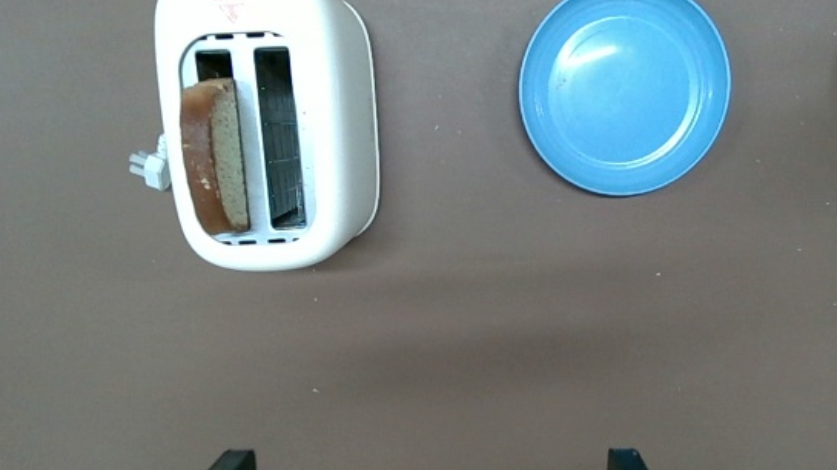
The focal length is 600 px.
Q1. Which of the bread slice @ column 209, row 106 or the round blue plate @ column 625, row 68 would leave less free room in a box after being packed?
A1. The round blue plate

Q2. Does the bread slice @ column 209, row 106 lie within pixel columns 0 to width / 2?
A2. Yes

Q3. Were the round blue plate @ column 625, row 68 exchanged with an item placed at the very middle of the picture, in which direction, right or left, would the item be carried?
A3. Right

